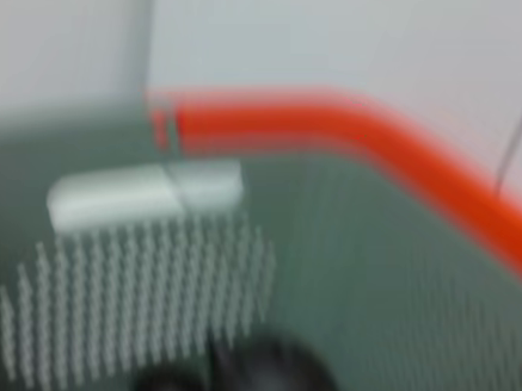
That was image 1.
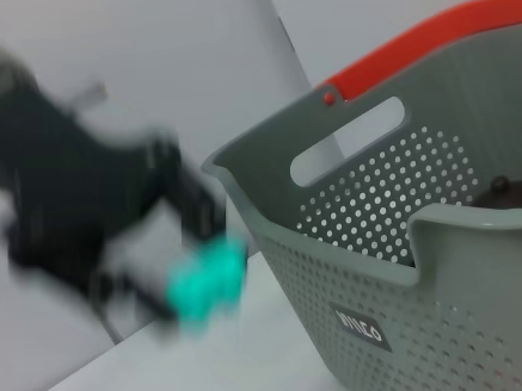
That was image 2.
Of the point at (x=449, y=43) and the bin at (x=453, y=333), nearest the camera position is the bin at (x=453, y=333).
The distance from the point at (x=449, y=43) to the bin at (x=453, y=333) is 321 mm.
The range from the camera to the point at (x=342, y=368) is 498 mm.
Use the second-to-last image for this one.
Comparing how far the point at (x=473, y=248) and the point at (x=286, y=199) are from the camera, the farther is the point at (x=286, y=199).
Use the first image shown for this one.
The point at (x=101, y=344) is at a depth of 419 mm.
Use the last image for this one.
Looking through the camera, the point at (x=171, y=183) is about 398 mm away.
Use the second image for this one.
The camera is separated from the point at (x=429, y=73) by 585 mm.
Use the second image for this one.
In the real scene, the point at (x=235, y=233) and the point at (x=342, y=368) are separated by 361 mm, point to point.
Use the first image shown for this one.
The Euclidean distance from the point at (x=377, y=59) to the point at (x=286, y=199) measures 97 mm.
